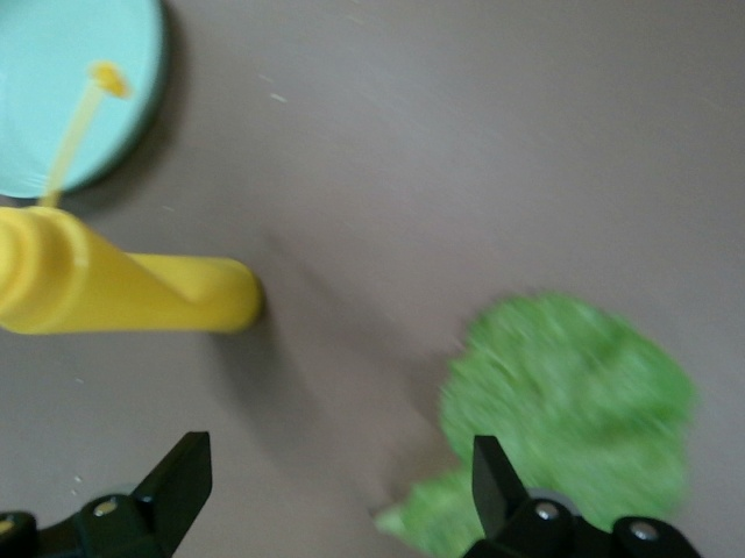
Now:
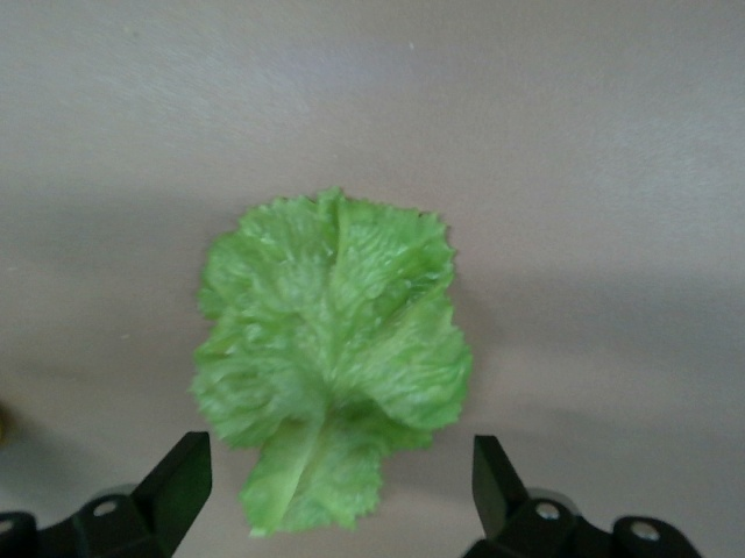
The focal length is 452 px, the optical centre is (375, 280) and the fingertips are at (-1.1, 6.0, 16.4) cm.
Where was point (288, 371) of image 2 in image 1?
[508, 420]
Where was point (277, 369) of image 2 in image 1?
[501, 412]
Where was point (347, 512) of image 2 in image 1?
out of view
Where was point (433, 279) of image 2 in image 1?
[658, 428]
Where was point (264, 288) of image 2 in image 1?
[532, 354]
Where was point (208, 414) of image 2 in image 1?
[443, 412]
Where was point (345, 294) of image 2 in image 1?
[597, 399]
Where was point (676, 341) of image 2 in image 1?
out of view
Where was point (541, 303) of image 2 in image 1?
out of view
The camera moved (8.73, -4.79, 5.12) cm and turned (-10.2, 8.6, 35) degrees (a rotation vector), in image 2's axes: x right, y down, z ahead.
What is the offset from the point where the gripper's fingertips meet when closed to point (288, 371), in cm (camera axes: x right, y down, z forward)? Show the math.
Match in image 1: (508, 420)
Lens distortion: small
Without the rotation = (508, 420) rotated by (10.2, -8.6, -35) degrees = (468, 262)
Parallax in x = 468 - 288 = 180 px
Pixels from centre = 468 - 375 = 93 px
Depth = (focal length · move right - pixels from centre · move ahead) / parallax = (452 · 8.73 - 93 · 5.12) / 180 = (3945.96 - 476.16) / 180 = 3469.8 / 180 = 19.3 cm
Right of the camera = (x - centre x) · depth / focal length = (288 - 375) · 19.3 / 452 = -3.7 cm
Down from the camera = (y - centre y) · depth / focal length = (371 - 280) · 19.3 / 452 = 3.9 cm
From the fingertips = (right, down, depth) - fingertips = (-3.7, 3.9, 19.3) - (-1.1, 6.0, 16.4) = (-2.6, -2.1, 2.9) cm
Between the fingers? no
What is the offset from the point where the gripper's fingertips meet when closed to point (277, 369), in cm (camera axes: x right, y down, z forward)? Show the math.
Match in image 1: (501, 412)
Lens distortion: small
Without the rotation = (501, 412) rotated by (10.2, -8.6, -35) degrees = (458, 259)
Parallax in x = 458 - 277 = 181 px
Pixels from centre = 458 - 375 = 83 px
Depth = (focal length · move right - pixels from centre · move ahead) / parallax = (452 · 8.73 - 83 · 5.12) / 181 = (3945.96 - 424.96) / 181 = 3521 / 181 = 19.5 cm
Right of the camera = (x - centre x) · depth / focal length = (277 - 375) · 19.5 / 452 = -4.2 cm
Down from the camera = (y - centre y) · depth / focal length = (369 - 280) · 19.5 / 452 = 3.8 cm
From the fingertips = (right, down, depth) - fingertips = (-4.2, 3.8, 19.5) - (-1.1, 6.0, 16.4) = (-3.1, -2.2, 3.1) cm
Between the fingers? no
